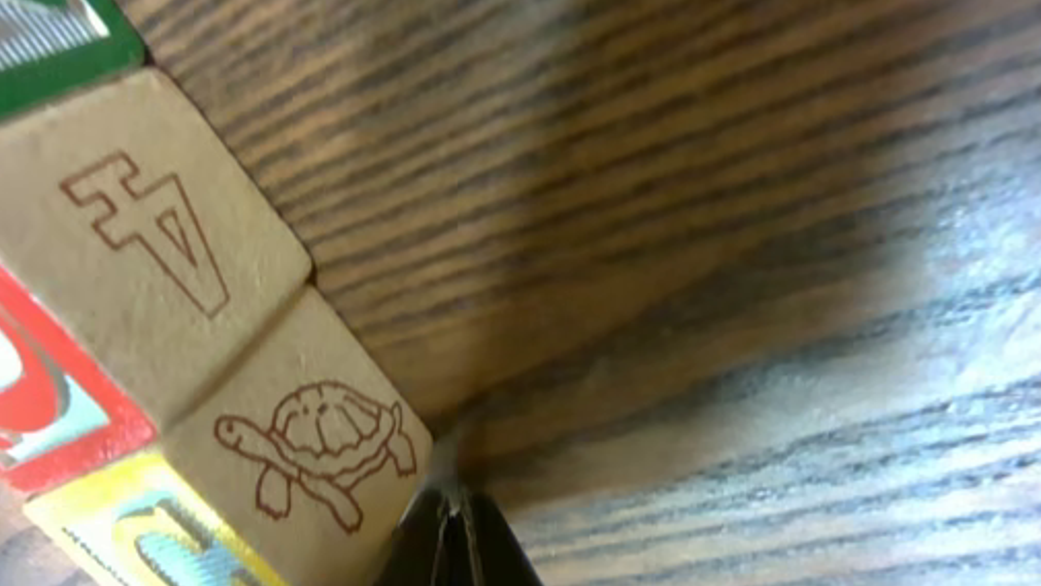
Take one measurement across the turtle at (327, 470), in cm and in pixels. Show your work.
Real size ~ 1.8 cm
Opposite edges: (296, 388), (351, 533)
Apparent size = sqrt((351 - 296)**2 + (533 - 388)**2) = 155 px
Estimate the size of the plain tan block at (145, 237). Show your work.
Real size ~ 3.0 cm
Opposite edges: (29, 114), (245, 342)
Apparent size = sqrt((245 - 29)**2 + (342 - 114)**2) = 314 px
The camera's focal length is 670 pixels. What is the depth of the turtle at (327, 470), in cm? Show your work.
Depth = focal length * real size / apparent size = 670 * 1.8 / 155 = 7.8 cm
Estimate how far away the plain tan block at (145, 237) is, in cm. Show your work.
Depth = focal length * real size / apparent size = 670 * 3.0 / 314 = 6.4 cm
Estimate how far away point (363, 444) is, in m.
0.08
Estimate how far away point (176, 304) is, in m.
0.07
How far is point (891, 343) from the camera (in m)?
0.07
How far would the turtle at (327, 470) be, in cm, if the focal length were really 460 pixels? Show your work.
Depth = focal length * real size / apparent size = 460 * 1.8 / 155 = 5.3 cm
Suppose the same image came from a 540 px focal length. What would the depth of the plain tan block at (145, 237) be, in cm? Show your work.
Depth = focal length * real size / apparent size = 540 * 3.0 / 314 = 5.2 cm
